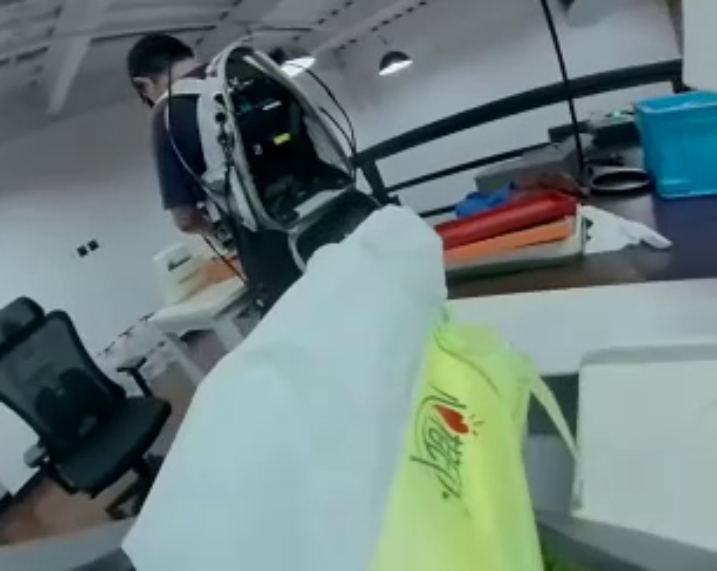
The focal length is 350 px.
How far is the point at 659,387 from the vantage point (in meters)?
0.14

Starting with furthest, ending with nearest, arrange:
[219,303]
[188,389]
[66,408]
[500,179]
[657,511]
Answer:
[188,389]
[66,408]
[219,303]
[500,179]
[657,511]

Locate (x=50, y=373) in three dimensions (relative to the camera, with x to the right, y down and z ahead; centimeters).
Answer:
(-142.7, 35.7, 128.3)

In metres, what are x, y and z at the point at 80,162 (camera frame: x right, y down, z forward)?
(-2.669, -1.290, 2.900)

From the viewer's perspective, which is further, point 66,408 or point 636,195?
point 66,408

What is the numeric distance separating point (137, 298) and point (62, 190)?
4.197 feet

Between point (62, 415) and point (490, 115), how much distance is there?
7.544ft

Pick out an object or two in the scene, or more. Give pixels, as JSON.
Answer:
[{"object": "tissue pack", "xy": [383, 478]}]

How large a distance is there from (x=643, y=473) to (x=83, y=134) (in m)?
4.34

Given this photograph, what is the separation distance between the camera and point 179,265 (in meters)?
1.36

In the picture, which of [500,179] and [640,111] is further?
[500,179]

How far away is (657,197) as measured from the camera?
519mm

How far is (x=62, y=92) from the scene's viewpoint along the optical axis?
251.1 cm

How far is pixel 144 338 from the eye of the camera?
9.851 ft

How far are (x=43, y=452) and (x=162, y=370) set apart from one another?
2025mm

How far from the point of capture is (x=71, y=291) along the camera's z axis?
8.841 ft

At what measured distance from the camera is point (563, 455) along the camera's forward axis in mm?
191

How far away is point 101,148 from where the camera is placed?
10.029 ft
